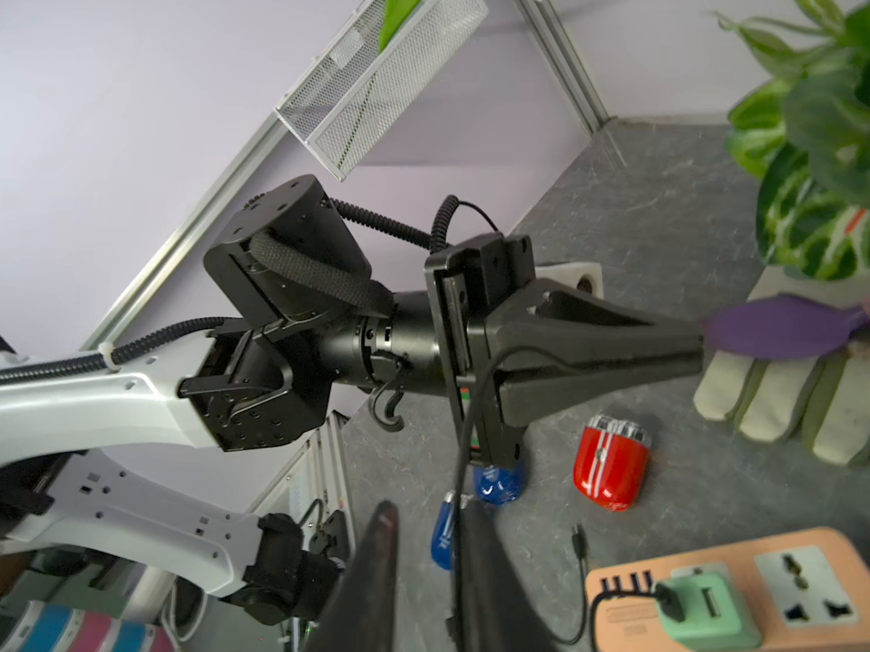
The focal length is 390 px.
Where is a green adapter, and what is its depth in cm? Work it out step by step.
Position in the image: (715, 624)
Edges: (659, 615), (748, 609)
Apparent span = sqrt((748 - 659)^2 + (615 - 609)^2) = 89 px
Actual span: about 4.8 cm
Depth = focal length * actual span / apparent span = 390 * 4.8 / 89 = 21.0 cm
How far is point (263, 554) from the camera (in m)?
0.420
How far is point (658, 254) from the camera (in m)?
0.451
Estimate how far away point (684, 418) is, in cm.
33.8
